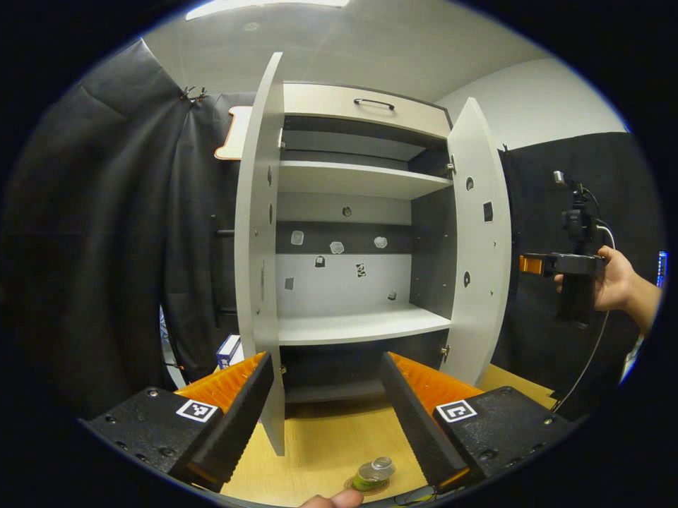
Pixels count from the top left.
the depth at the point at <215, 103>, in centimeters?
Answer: Approx. 64 centimeters.
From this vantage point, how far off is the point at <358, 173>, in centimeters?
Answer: Approx. 52 centimeters.
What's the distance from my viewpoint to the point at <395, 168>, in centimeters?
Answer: Approx. 76 centimeters.
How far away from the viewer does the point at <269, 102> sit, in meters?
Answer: Approx. 0.21 meters.
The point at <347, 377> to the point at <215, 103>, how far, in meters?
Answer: Approx. 1.26 meters.
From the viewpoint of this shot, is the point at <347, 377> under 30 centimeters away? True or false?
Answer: False.
